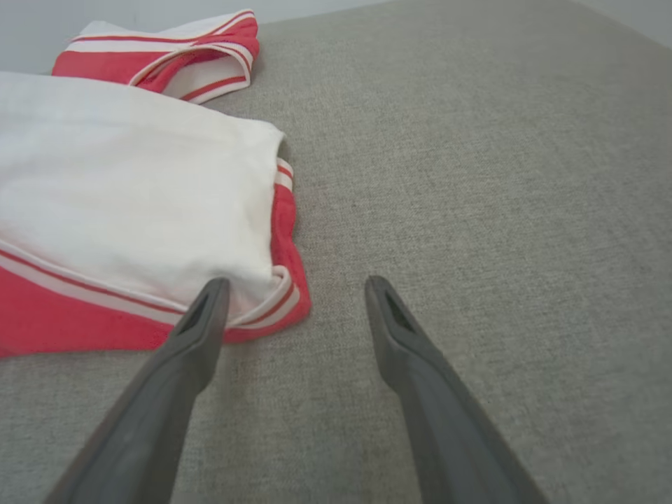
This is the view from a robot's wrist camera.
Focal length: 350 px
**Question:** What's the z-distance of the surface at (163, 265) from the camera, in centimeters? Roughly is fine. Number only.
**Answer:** 11

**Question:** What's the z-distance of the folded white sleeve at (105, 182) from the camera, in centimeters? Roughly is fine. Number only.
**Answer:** 13

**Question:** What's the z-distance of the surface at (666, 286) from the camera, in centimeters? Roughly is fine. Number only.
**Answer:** 12

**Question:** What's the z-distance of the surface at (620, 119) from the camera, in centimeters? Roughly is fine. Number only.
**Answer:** 17

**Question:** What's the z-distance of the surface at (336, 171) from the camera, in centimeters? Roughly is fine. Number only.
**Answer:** 16

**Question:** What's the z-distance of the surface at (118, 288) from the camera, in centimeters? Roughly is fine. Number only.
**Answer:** 12

